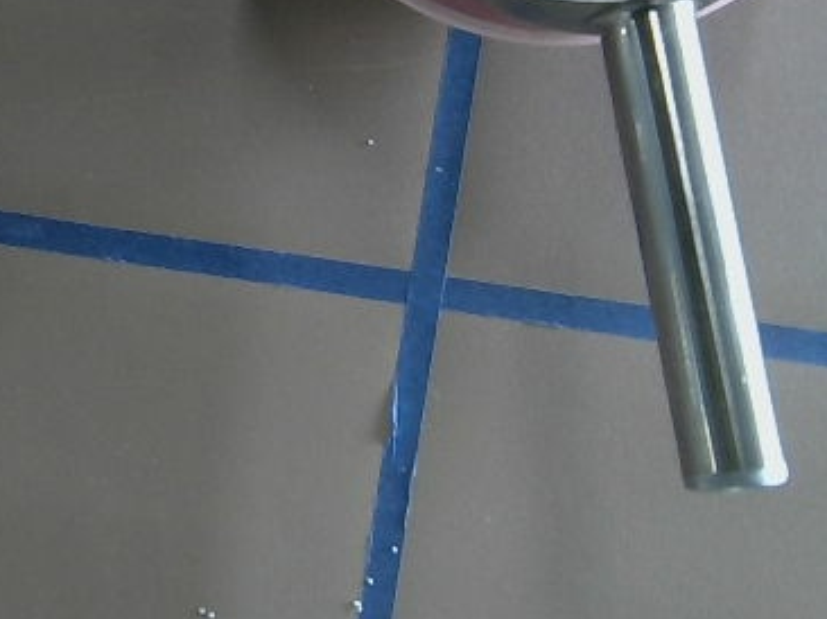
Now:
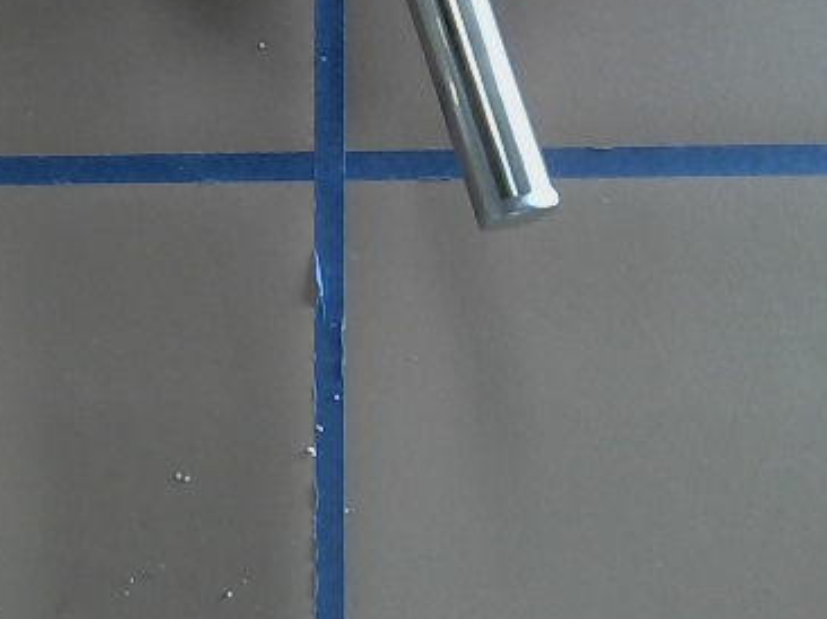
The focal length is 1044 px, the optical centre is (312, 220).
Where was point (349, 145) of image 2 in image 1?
[451, 271]
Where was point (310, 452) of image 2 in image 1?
[355, 606]
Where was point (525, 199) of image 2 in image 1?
[754, 476]
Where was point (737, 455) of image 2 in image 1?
out of view
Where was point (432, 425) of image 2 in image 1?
[495, 595]
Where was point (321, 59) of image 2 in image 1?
[435, 169]
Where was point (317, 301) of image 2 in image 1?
[388, 439]
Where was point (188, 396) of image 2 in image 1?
[226, 524]
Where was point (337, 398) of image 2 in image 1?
[395, 550]
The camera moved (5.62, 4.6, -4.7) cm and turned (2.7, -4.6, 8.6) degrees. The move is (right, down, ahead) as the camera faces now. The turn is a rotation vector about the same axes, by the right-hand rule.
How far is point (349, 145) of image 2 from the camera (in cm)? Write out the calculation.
Match in image 1: (451, 271)
Lens distortion: small
Without the rotation = (451, 271) rotated by (-2.7, 4.6, -8.6) degrees = (548, 293)
Disparity in x = 548 - 349 = 199 px
Pixels from centre = 548 - 312 = 236 px
Depth = (focal length · move right - pixels from centre · move ahead) / disparity = (1044 · 5.62 - 236 · (-4.7)) / 199 = (5867.28 - (-1109.2)) / 199 = 6976.48 / 199 = 35.1 cm
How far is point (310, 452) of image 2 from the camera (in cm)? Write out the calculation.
Match in image 1: (355, 606)
Lens distortion: small
Without the rotation = (355, 606) rotated by (-2.7, 4.6, -8.6) degrees = (504, 649)
Disparity in y = 649 - 452 = 197 px
Pixels from centre = 649 - 220 = 429 px
Depth = (focal length · move down - pixels from centre · move ahead) / disparity = (1044 · 4.6 - 429 · (-4.7)) / 197 = (4802.4 - (-2016.3)) / 197 = 6818.7 / 197 = 34.6 cm
